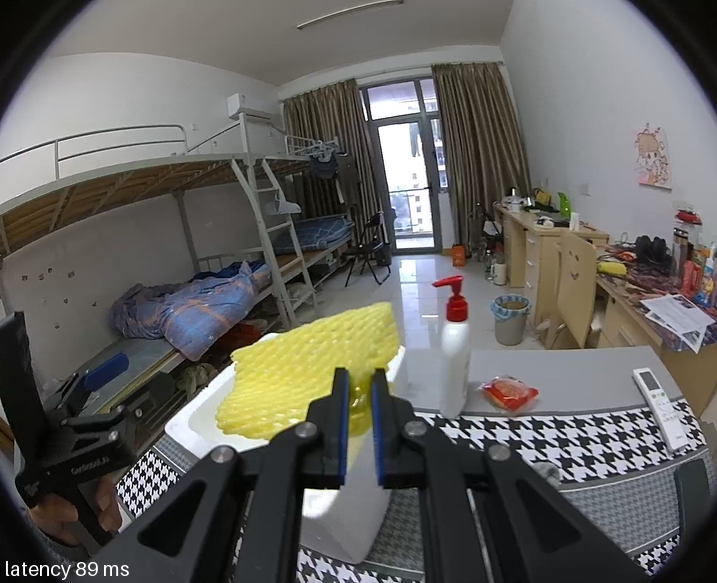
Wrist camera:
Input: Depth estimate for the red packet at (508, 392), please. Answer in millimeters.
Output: 340
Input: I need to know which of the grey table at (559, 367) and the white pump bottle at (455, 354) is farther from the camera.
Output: grey table
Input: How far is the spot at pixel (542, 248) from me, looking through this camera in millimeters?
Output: 1384
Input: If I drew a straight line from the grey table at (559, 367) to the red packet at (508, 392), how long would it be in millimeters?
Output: 140
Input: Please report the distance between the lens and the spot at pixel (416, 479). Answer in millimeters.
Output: 66
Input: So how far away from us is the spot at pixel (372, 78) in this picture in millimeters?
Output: 2895
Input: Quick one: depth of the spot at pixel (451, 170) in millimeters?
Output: 3089
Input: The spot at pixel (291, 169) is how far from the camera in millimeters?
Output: 2982
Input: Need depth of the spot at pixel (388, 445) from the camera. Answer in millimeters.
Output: 75
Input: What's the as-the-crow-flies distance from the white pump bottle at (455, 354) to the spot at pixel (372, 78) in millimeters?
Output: 4161
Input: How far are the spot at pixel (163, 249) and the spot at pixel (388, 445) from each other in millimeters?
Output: 2655
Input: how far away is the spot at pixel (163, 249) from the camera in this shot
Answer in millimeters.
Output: 1977
